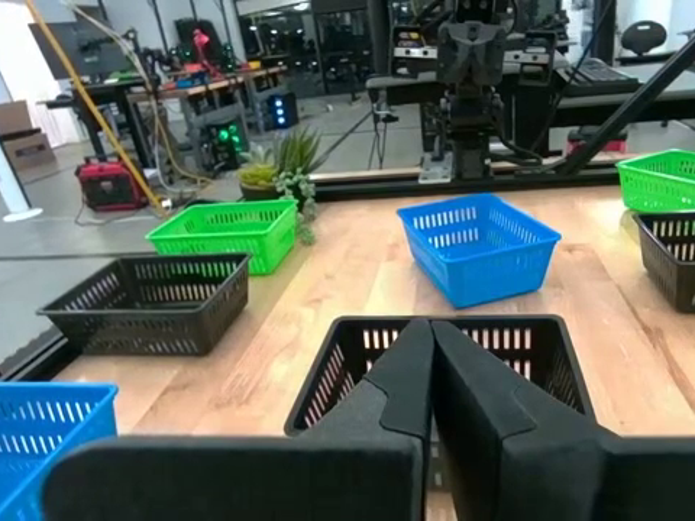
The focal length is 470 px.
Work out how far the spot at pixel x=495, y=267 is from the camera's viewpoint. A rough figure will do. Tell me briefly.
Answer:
The spot at pixel x=495, y=267 sits about 40 centimeters away.
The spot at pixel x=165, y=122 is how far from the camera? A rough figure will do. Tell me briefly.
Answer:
I'd estimate 400 centimeters.
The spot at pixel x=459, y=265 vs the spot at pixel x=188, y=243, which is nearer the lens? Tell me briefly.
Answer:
That would be the spot at pixel x=459, y=265.
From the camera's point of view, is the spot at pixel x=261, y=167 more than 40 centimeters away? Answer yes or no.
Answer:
Yes.
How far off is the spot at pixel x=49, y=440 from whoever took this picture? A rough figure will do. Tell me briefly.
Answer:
It's 32 centimeters away.
